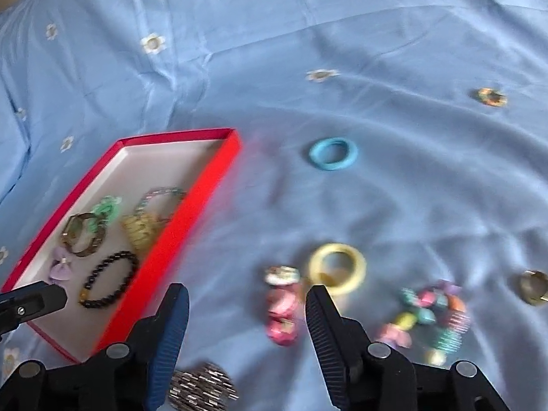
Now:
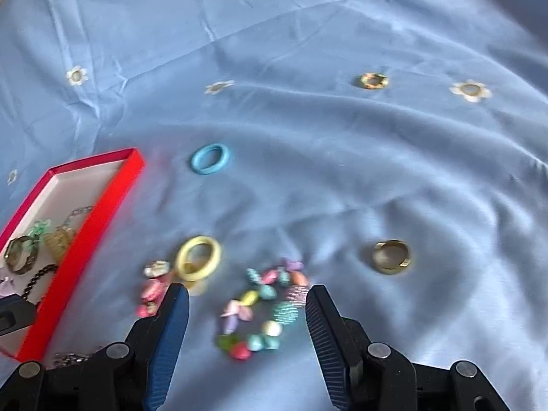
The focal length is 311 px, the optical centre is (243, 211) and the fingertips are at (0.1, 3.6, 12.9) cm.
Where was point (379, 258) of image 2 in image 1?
[526, 288]
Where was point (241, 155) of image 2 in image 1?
[370, 155]
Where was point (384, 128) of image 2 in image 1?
[517, 152]
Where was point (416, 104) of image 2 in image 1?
[535, 130]
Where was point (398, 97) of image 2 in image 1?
[518, 120]
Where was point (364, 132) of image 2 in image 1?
[496, 152]
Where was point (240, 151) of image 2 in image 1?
[368, 151]
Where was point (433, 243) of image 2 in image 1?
out of view
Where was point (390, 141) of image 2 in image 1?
[522, 167]
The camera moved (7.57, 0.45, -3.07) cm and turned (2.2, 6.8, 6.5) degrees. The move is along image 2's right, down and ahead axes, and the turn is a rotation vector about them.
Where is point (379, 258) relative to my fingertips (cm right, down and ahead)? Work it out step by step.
Same point in image 1: (526, 288)
Lens distortion: too large to triangulate
Estimated depth ~ 17.0 cm
Right of the camera ~ 8.0 cm
Down from the camera ~ 2.8 cm
Offset = (right, down, depth) - fingertips = (8.0, 2.8, 17.0) - (0.1, 3.6, 12.9) = (7.9, -0.8, 4.1) cm
Would the fingertips close on that exact spot? no
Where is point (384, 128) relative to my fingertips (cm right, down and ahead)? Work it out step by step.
Same point in image 1: (517, 152)
Lens distortion: too large to triangulate
Estimated depth ~ 23.1 cm
Right of the camera ~ 11.6 cm
Down from the camera ~ -6.8 cm
Offset = (right, down, depth) - fingertips = (11.6, -6.8, 23.1) - (0.1, 3.6, 12.9) = (11.5, -10.4, 10.2) cm
Would the fingertips close on that exact spot? no
